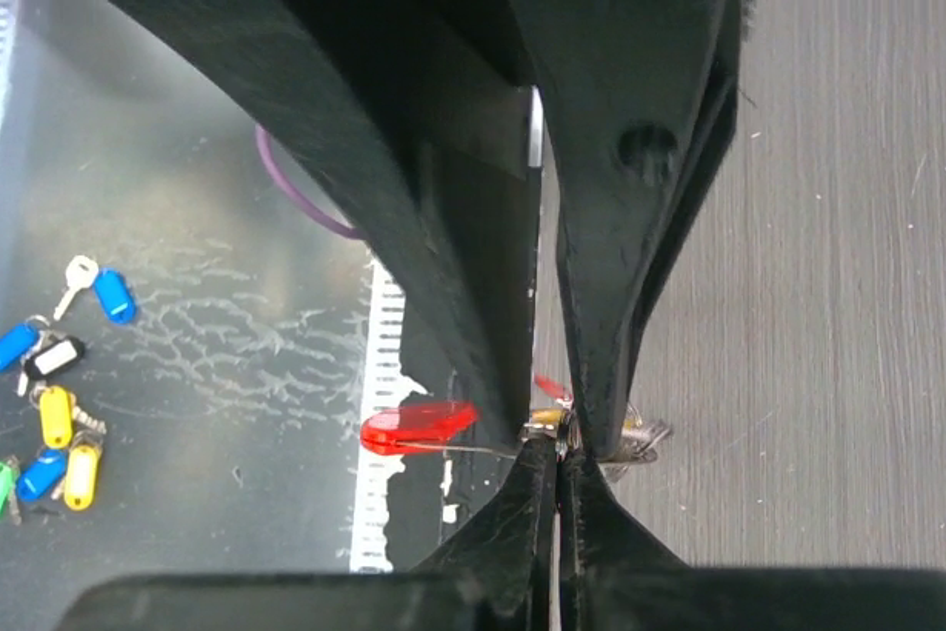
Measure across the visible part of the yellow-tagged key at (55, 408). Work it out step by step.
Actual size ~ 4.8 cm
Edges: (54, 386), (58, 448)
Size in pixels = sqrt((58 - 54)**2 + (448 - 386)**2) = 62 px
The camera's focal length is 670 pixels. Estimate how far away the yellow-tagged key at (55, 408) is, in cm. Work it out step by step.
Distance = focal length * actual size / size in pixels = 670 * 4.8 / 62 = 51.9 cm
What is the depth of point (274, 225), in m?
0.535
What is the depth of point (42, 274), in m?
0.539
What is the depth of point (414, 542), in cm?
49.5
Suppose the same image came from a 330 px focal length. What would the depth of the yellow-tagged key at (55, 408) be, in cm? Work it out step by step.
Distance = focal length * actual size / size in pixels = 330 * 4.8 / 62 = 25.5 cm
